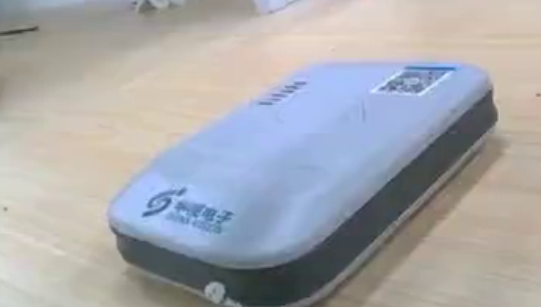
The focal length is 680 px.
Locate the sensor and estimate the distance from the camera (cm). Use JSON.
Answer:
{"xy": [306, 171], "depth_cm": 19.7}

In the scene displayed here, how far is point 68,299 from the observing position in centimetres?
22.1

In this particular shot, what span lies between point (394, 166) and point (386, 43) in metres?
0.206

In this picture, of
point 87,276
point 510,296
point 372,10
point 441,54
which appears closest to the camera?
point 510,296

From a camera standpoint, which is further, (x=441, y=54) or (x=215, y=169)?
(x=441, y=54)

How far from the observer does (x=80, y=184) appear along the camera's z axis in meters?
0.308

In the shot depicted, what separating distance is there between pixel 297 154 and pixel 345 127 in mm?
20

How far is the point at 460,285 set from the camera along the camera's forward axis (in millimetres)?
176

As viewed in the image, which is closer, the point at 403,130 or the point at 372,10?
the point at 403,130

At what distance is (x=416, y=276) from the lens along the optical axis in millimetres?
185

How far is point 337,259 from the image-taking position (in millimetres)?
181

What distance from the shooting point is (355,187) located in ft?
0.615

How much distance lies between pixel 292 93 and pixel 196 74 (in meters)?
0.187

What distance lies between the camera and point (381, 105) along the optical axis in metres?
0.225

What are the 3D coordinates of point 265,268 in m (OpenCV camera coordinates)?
(-0.001, 0.028, 0.172)

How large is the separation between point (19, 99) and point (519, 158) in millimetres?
392

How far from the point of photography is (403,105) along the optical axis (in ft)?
0.722

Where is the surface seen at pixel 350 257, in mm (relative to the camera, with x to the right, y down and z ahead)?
(21, 27, 185)
